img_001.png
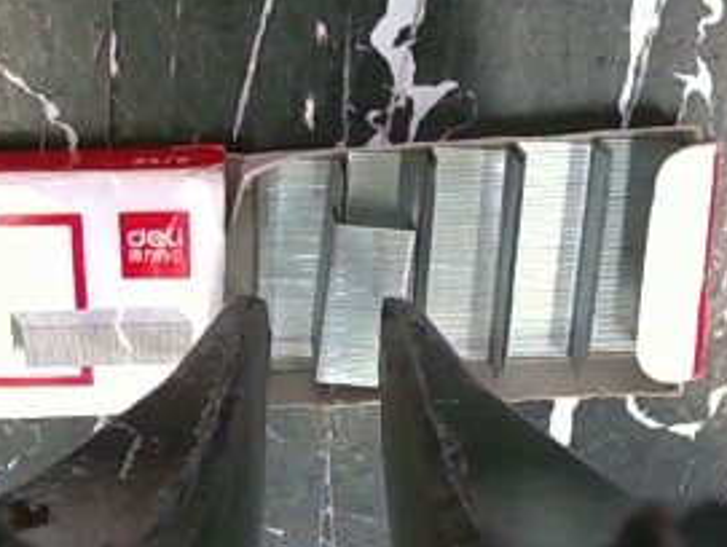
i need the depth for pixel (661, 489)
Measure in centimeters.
18 cm

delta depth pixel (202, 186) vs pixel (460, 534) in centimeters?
8 cm

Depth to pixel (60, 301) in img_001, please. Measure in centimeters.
15 cm

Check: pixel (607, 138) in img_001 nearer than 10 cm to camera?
no

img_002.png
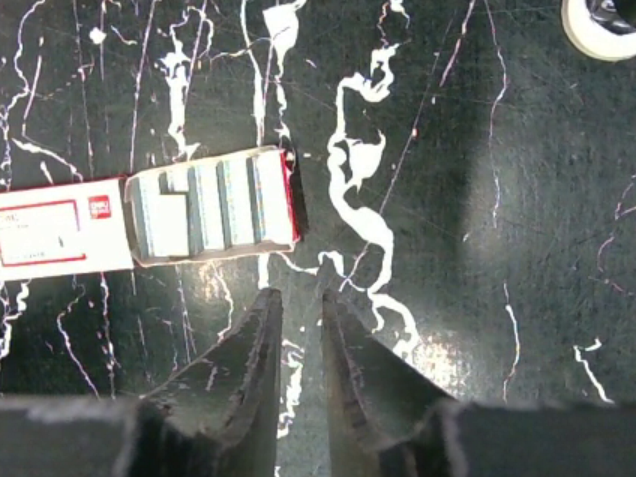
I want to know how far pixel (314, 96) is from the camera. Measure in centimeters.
24 cm

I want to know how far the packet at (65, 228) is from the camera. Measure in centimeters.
25 cm

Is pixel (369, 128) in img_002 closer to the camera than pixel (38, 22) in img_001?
no

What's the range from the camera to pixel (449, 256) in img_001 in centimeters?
17 cm

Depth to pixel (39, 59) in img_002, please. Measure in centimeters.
25 cm

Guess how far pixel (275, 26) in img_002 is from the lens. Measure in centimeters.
23 cm

